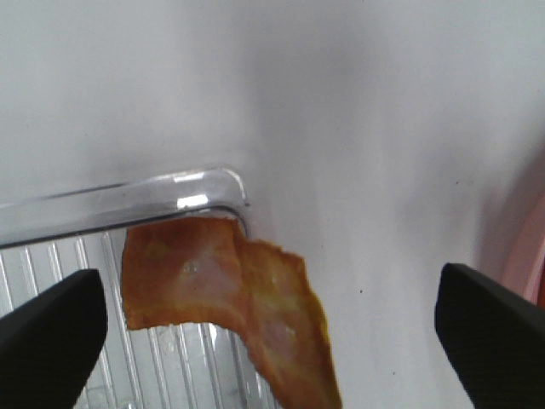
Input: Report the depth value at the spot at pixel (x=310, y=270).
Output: Its depth is about 18.3 centimeters.
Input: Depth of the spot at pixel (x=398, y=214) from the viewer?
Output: I'd say 18.4 centimeters.
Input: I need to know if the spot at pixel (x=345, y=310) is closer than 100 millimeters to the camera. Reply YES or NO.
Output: NO
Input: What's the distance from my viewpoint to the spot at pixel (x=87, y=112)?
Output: That's 17.2 centimeters.
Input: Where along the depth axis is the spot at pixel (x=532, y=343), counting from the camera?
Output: I'd estimate 8.2 centimeters.
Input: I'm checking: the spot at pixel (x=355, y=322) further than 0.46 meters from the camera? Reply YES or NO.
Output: NO
